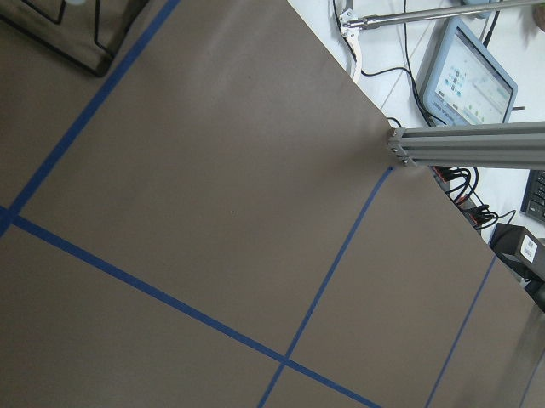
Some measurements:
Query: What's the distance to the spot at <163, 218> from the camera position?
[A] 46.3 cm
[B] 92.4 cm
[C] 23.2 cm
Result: A
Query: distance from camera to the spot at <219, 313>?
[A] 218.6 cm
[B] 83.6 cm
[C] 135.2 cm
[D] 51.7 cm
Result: D
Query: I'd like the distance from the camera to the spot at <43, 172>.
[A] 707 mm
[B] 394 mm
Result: B
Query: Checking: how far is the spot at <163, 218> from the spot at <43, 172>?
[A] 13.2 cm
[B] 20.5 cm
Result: A
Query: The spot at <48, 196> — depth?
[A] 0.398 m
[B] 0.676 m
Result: A
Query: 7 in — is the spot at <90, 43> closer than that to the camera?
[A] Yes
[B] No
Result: B
